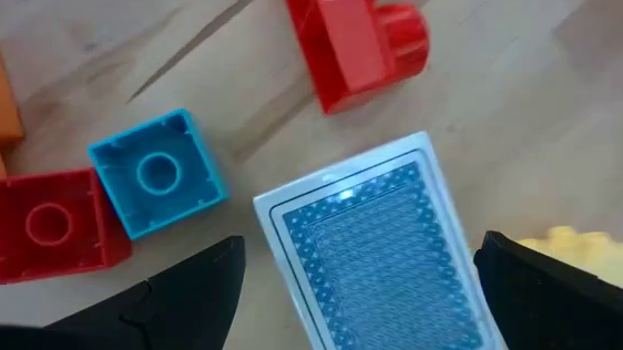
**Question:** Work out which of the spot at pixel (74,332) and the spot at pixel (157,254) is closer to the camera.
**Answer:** spot at pixel (74,332)

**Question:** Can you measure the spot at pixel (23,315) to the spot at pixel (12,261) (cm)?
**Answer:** 3.4

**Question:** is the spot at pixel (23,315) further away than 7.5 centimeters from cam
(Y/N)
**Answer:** Y.

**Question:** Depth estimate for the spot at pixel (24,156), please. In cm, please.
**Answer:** 13.2

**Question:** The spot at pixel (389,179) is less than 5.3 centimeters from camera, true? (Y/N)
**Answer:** N.

